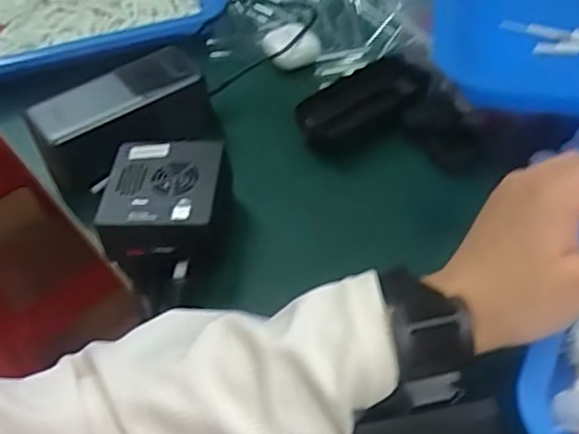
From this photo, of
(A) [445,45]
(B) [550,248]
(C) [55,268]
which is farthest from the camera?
(C) [55,268]

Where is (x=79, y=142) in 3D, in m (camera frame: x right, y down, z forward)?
(-0.148, -0.053, 0.439)

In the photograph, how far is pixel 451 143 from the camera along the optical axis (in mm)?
455

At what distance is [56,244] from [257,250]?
3.421 ft

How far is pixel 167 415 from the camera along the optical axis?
0.929ft

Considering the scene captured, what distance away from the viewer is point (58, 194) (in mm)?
451

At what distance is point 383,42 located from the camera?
21.72 inches

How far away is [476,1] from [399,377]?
312 mm

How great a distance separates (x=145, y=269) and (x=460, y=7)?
28.6 centimetres

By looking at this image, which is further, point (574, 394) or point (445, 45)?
point (445, 45)

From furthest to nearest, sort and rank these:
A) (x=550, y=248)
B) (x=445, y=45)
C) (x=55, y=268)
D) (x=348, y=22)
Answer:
1. (x=55, y=268)
2. (x=348, y=22)
3. (x=445, y=45)
4. (x=550, y=248)

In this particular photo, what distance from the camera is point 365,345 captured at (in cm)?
28.1

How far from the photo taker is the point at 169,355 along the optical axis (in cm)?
30.7

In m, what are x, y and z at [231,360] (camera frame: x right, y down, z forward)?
(-0.027, 0.067, 0.289)

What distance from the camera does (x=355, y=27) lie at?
21.80 inches

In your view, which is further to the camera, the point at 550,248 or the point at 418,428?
the point at 418,428

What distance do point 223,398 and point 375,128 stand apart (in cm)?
26.9

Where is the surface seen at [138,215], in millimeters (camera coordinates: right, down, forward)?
(-91, -1, 374)

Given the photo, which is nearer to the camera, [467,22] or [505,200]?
[505,200]

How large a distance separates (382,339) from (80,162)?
0.890ft

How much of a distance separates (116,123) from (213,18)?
0.181 meters

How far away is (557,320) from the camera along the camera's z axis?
27.2 cm

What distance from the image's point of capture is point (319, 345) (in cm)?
28.2
